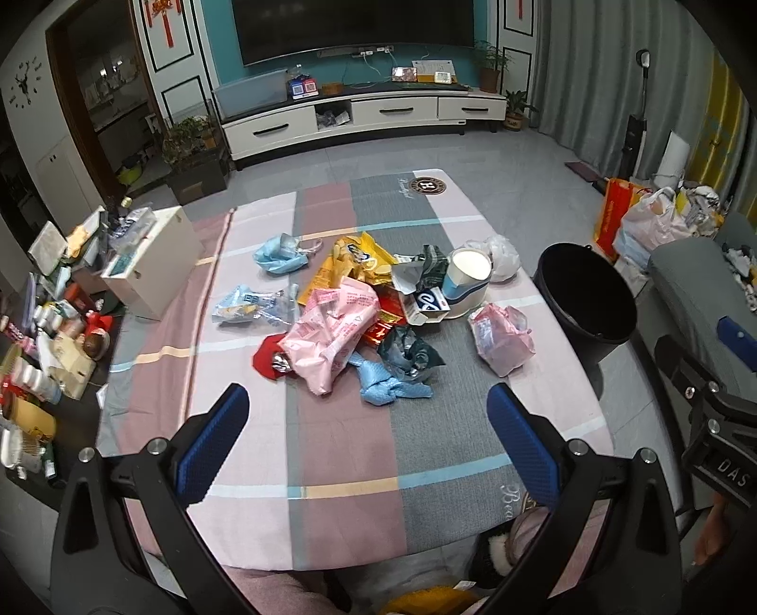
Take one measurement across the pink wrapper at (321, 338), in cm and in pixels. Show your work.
True span ≈ 12.7 cm
Edge pixels: (299, 374), (359, 281)
Span in the image = √((359 − 299)² + (374 − 281)²) = 111 px
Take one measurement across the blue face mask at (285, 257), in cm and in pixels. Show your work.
True span ≈ 6.5 cm
Edge pixels: (283, 274), (290, 236)
Span in the image = √((290 − 283)² + (274 − 236)²) = 39 px
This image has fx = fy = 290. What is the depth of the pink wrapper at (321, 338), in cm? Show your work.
Depth = focal length × true span / span in the image = 290 × 12.7 / 111 = 33.2 cm
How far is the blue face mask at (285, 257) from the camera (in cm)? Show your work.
Depth = focal length × true span / span in the image = 290 × 6.5 / 39 = 48.3 cm
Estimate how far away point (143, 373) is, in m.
0.361
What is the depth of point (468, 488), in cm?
25.7
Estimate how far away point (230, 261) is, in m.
0.505
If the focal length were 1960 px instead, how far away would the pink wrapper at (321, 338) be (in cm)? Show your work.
Depth = focal length × true span / span in the image = 1960 × 12.7 / 111 = 224.3 cm
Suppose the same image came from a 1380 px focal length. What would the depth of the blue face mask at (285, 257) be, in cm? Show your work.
Depth = focal length × true span / span in the image = 1380 × 6.5 / 39 = 230.0 cm
